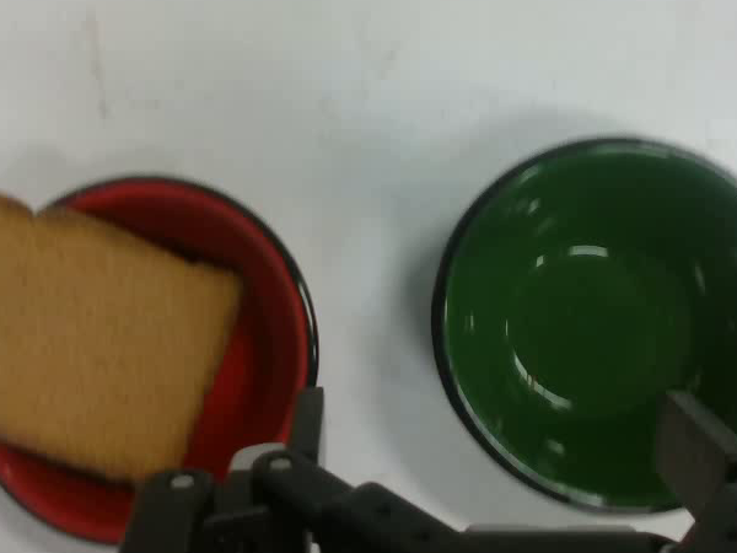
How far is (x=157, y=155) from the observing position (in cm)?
37.3

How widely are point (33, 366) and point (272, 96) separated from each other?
169 mm

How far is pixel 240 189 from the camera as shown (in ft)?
1.212

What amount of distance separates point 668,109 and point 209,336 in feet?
0.800

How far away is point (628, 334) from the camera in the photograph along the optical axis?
1.144ft

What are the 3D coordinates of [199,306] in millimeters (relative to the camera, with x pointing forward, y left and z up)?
(331, 75, -13)

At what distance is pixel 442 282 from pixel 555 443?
0.089 m

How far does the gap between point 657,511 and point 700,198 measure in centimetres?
13.3

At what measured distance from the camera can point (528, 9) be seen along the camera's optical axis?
1.240 feet

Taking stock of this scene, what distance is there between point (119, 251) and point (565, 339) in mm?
207

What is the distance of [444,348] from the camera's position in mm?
310

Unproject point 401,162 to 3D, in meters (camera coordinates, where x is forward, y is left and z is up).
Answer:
(0.367, -0.016, 0.056)

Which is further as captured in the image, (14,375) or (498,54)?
(498,54)

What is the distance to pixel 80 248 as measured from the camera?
12.81 inches

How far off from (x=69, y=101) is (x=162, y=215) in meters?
0.097

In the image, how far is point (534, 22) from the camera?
0.376 metres

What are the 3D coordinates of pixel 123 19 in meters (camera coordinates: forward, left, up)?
(0.390, 0.128, 0.134)

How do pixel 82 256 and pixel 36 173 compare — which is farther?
pixel 36 173

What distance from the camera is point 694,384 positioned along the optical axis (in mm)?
343

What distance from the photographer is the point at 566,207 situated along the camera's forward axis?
0.337 metres

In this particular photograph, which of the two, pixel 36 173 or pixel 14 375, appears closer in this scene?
pixel 14 375
